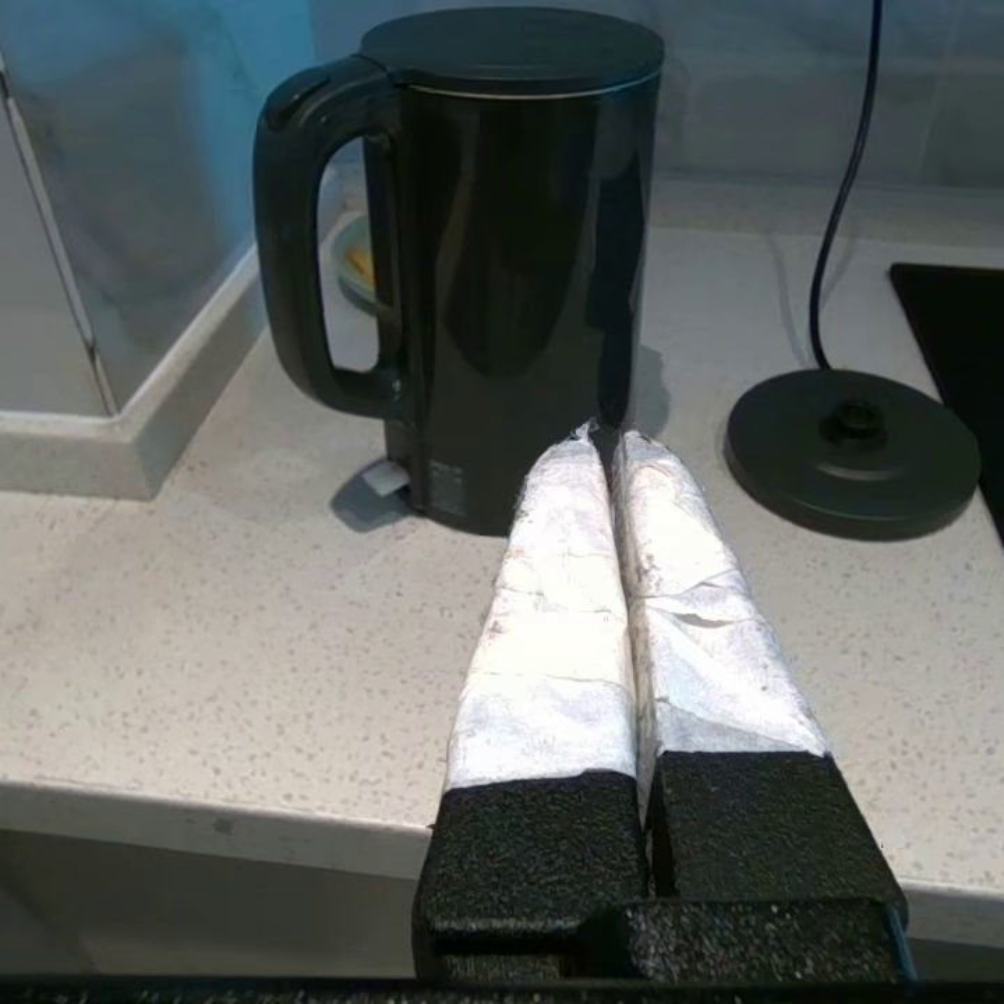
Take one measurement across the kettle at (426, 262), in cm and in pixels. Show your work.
True span ≈ 17.3 cm
Opposite edges: (259, 247), (641, 282)
Apparent span = √((641 - 259)² + (282 - 247)²) = 384 px
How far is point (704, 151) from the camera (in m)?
0.76
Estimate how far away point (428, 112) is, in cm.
35.2
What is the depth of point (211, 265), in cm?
58.7
